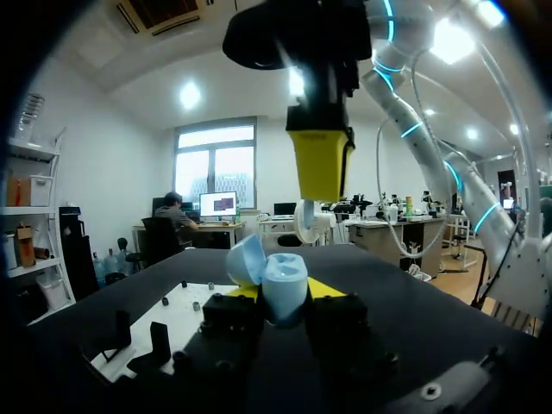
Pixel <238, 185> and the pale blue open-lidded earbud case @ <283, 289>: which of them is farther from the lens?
Pixel <238, 185>

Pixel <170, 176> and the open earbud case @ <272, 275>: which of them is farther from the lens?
Pixel <170, 176>

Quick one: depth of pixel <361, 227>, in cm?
144.7 centimetres

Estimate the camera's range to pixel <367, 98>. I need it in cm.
213.2 centimetres

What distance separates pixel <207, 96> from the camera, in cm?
198.1 centimetres

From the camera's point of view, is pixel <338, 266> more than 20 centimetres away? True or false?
True

